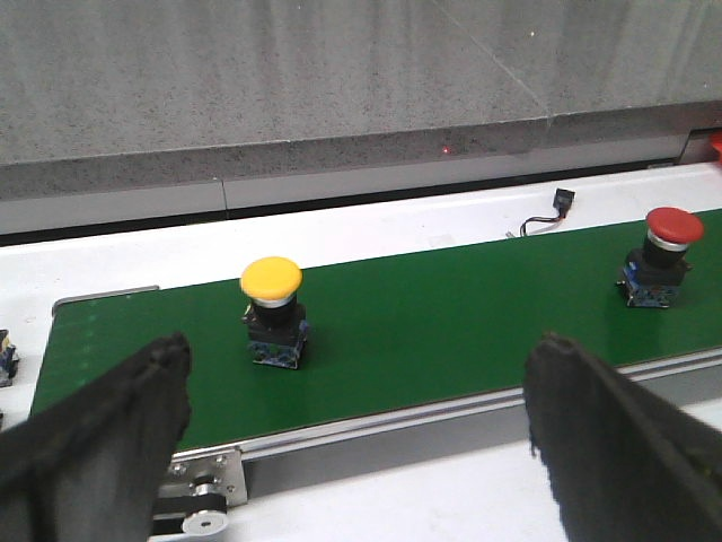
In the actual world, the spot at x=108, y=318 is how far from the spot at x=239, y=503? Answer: 165 millimetres
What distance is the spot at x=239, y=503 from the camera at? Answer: 376 millimetres
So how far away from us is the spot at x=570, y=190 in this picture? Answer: 685 millimetres
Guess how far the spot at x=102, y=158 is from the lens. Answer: 547 millimetres
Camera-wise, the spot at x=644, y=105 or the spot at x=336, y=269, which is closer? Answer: The spot at x=336, y=269
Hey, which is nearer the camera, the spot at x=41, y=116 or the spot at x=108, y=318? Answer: The spot at x=108, y=318
